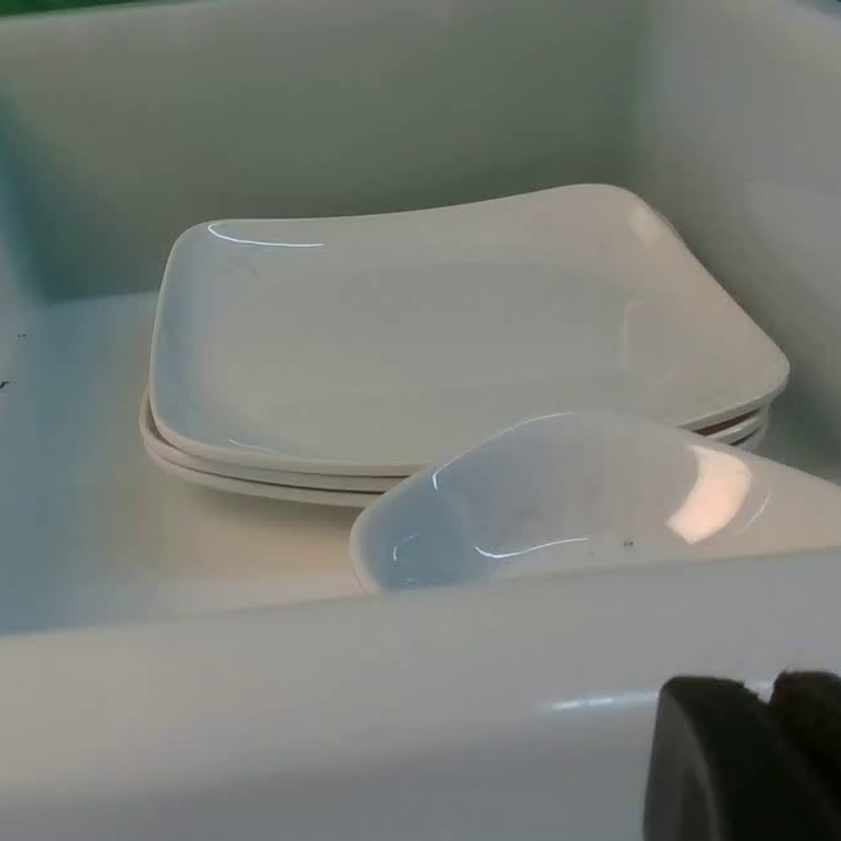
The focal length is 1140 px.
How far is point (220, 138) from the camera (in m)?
0.581
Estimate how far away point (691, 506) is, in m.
0.313
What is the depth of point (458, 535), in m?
0.310
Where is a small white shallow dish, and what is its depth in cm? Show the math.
Pixel: (588, 491)
Edges: (364, 513), (798, 470)
Span in the image = sqrt((798 - 364)^2 + (513 - 470)^2) = 436 px
Real span ≈ 11.5 cm
Depth = focal length * real span / span in the image = 1140 * 11.5 / 436 = 30.1 cm
